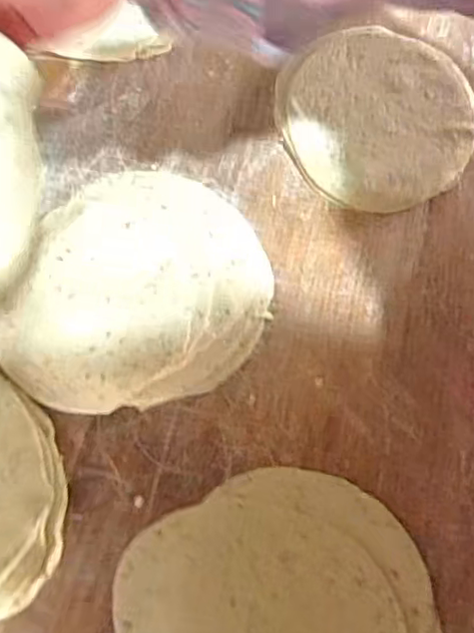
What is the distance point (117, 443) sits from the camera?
0.409 metres

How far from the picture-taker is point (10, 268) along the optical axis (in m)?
0.338

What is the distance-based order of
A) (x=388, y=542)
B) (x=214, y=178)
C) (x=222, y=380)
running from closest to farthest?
(x=388, y=542), (x=222, y=380), (x=214, y=178)

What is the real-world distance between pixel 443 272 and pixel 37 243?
299 millimetres

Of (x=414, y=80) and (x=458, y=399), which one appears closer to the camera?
(x=458, y=399)

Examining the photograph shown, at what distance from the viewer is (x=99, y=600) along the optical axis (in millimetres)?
378

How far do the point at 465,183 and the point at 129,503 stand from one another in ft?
1.117

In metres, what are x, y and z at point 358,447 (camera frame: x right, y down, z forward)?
(0.081, 0.085, 0.404)

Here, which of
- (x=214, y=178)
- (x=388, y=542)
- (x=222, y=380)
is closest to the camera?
(x=388, y=542)

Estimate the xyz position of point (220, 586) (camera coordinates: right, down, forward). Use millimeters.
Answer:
(-9, 159, 373)

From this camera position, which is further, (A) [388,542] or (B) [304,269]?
(B) [304,269]

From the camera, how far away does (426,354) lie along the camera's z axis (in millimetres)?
421

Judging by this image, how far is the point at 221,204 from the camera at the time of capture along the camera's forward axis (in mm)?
465

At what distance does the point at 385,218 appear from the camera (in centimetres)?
45.7

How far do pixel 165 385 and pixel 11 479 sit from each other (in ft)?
0.361

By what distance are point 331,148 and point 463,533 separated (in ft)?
0.939

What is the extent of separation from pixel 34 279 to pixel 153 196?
10.5 centimetres

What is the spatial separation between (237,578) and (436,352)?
19.6cm

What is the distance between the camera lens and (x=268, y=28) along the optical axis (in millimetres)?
342

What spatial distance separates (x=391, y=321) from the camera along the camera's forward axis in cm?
43.1

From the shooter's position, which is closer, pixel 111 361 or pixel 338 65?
pixel 111 361

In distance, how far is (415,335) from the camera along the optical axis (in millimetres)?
427

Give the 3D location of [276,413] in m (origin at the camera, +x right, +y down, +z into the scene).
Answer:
(0.028, 0.064, 0.413)
